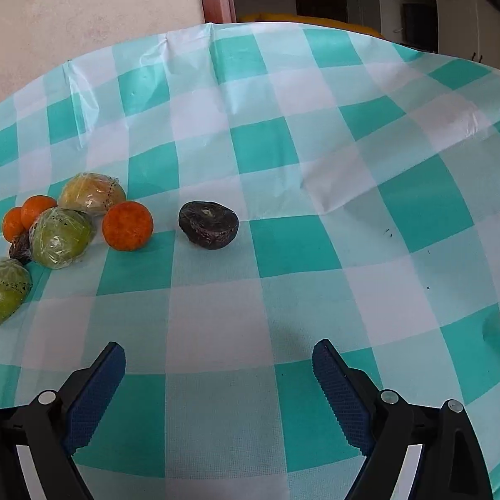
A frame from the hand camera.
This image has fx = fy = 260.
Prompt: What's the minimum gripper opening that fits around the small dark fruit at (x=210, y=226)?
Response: Roughly 4.2 cm.

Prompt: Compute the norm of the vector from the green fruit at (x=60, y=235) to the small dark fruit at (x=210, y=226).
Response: Best guess: 12.5 cm.

